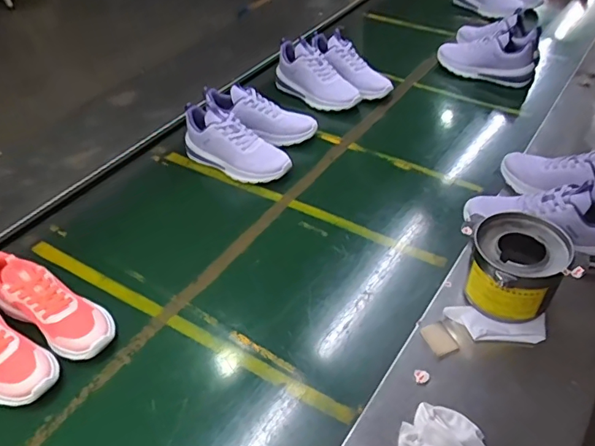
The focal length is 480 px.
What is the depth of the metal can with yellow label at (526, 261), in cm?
77.2
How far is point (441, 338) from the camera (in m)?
0.747
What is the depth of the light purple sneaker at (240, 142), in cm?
103.6
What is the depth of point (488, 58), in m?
1.325
